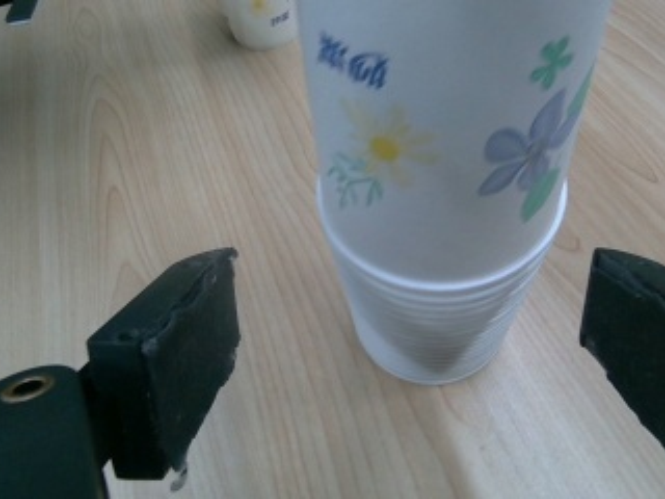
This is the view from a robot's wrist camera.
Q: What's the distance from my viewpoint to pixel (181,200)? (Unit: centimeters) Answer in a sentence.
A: Pixel (181,200) sits 27.7 cm from the camera.
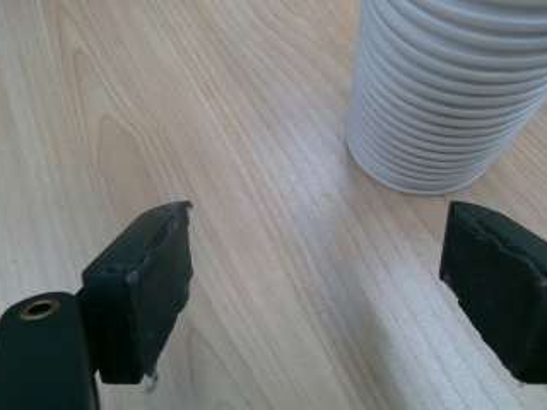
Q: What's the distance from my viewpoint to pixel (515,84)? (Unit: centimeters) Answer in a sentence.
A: Pixel (515,84) sits 10.5 cm from the camera.
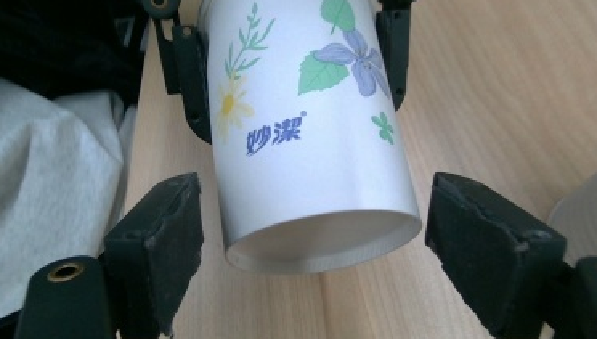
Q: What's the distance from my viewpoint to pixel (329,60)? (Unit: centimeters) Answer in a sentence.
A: Pixel (329,60) sits 9.2 cm from the camera.
